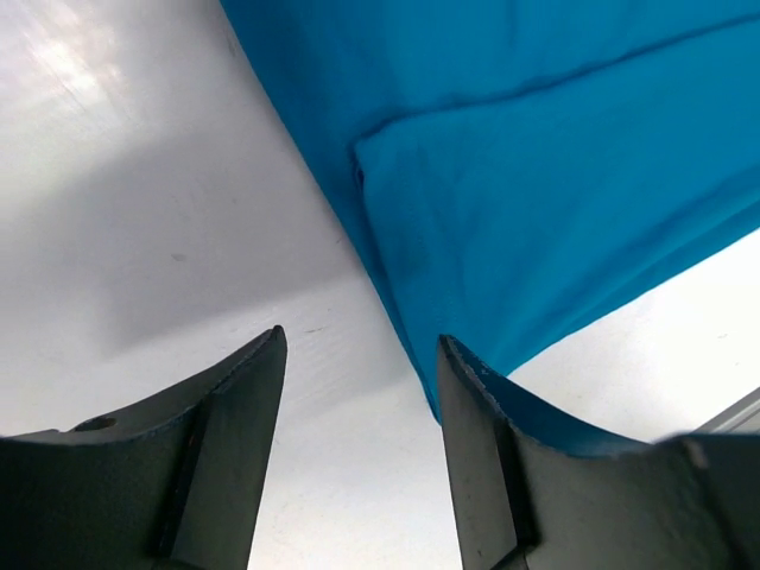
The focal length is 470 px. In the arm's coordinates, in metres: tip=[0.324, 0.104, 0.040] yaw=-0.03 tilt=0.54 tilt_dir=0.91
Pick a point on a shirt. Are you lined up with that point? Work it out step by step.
Shirt: pixel (534, 166)
Where the gripper would land: (333, 297)
Offset right in the image ≈ 0.083 m
Offset up in the image ≈ 0.045 m
Image right, in the arm's axes = (cos(yaw), sin(yaw)) = (cos(-0.03), sin(-0.03)) = (1.000, -0.030)
Image up, in the arm's axes = (-sin(yaw), cos(yaw)) = (0.030, 1.000)
Move = offset right × image right + offset up × image up = 0.083 × (1.000, -0.030) + 0.045 × (0.030, 1.000) = (0.084, 0.043) m
Goal = tip + move = (0.324, 0.104) + (0.084, 0.043) = (0.408, 0.147) m
Distance to move = √(0.084² + 0.043²) = 0.094 m
Lined up (within 0.02 m)? 0.094 ≥ 0.02, so no
